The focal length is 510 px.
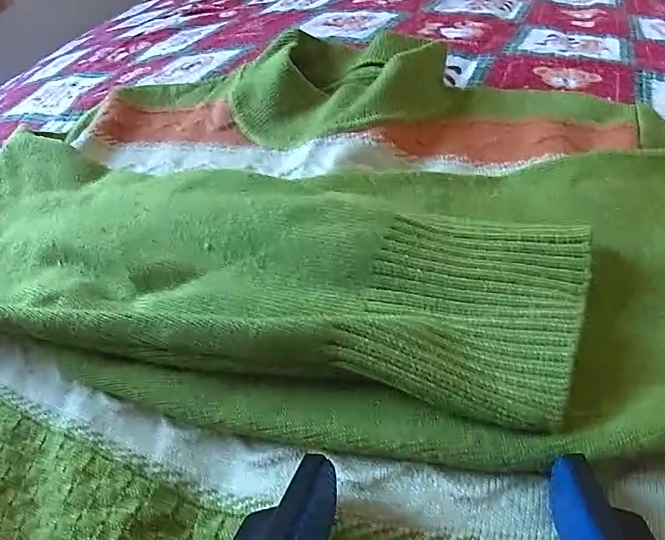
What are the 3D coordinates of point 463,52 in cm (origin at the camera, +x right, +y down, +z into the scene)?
(8.3, -15.1, 32.3)

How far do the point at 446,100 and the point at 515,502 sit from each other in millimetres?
209

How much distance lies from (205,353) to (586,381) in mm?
101

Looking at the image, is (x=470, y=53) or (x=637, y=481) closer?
(x=637, y=481)

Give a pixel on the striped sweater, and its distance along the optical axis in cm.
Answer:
[118, 511], 12.2 cm

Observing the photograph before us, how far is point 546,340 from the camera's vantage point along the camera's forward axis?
11.8cm

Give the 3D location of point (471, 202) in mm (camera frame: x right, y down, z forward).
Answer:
(50, -25, 183)

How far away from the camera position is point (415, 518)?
0.104m

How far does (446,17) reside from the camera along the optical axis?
0.390 m

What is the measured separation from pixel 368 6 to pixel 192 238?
1.221ft

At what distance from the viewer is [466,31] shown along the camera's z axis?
1.174 feet

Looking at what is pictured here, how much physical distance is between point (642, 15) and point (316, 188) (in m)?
0.399

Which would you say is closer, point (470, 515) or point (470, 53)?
point (470, 515)

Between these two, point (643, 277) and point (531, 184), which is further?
point (531, 184)

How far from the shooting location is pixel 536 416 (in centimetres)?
10.6

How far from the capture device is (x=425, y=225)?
0.502ft

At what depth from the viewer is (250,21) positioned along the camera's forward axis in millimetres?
474

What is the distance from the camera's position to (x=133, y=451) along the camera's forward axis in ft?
0.448
